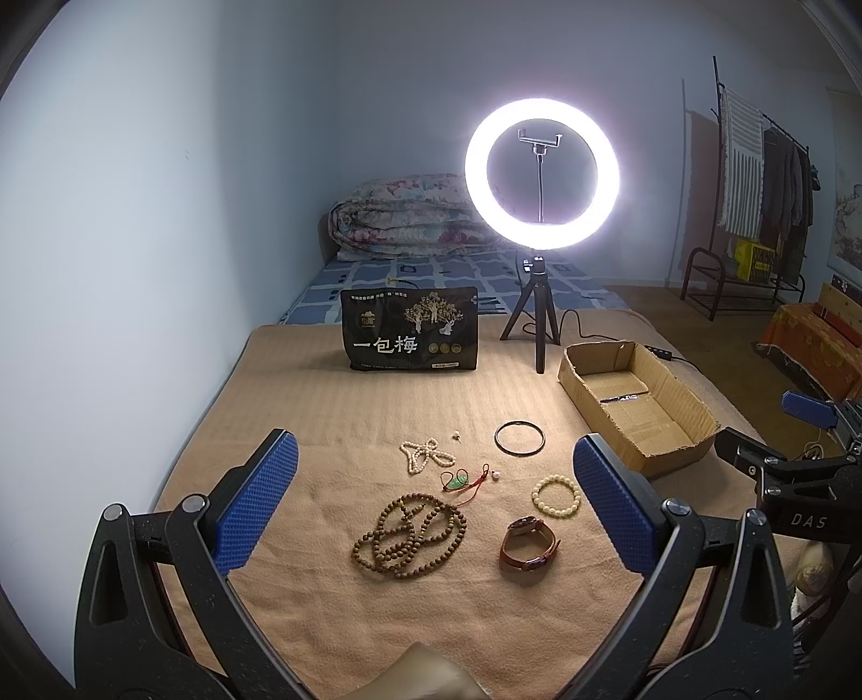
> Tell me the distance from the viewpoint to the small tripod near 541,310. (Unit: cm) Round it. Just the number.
57
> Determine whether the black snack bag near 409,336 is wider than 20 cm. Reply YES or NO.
NO
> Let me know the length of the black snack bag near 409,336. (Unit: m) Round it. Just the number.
0.23
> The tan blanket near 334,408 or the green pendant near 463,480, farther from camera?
tan blanket
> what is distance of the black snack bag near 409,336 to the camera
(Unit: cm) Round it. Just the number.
57
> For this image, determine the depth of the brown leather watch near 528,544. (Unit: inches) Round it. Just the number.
11
